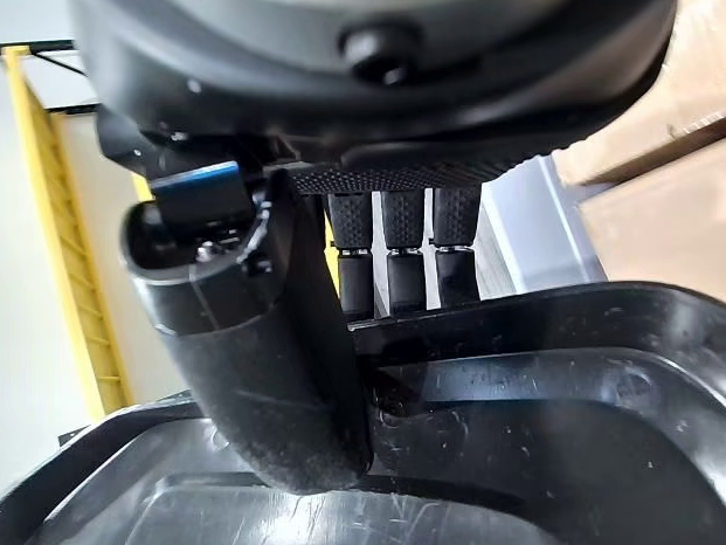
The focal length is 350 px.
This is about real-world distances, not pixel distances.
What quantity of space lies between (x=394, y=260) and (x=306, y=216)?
0.254 ft

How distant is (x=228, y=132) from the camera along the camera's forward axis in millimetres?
55

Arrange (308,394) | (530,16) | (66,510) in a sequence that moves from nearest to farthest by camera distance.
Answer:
(530,16), (308,394), (66,510)

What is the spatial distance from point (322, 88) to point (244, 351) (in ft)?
0.144

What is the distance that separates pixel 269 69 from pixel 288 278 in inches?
1.21

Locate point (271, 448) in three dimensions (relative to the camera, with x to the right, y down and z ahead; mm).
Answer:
(-20, 38, 75)

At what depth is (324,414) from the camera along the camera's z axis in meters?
0.073

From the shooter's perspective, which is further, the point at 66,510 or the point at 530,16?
the point at 66,510

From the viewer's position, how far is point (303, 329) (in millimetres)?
64

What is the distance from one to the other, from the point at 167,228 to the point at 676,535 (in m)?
0.130

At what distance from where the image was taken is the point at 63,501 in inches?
5.11

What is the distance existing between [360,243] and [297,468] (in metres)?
0.087

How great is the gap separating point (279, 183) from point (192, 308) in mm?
27

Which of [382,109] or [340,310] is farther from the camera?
[340,310]

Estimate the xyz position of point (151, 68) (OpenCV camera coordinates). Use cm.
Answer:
(-2.8, -2.7, 4.7)

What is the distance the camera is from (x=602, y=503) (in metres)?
0.087

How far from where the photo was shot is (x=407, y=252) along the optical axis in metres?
0.143

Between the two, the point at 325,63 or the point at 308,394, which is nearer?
the point at 325,63

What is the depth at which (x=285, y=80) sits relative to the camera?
4.9 cm

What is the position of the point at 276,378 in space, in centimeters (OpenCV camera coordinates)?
(-1.6, 2.0, 6.5)

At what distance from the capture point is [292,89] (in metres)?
0.050

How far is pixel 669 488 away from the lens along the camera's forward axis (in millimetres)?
86

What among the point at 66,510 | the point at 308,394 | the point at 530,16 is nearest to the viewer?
the point at 530,16
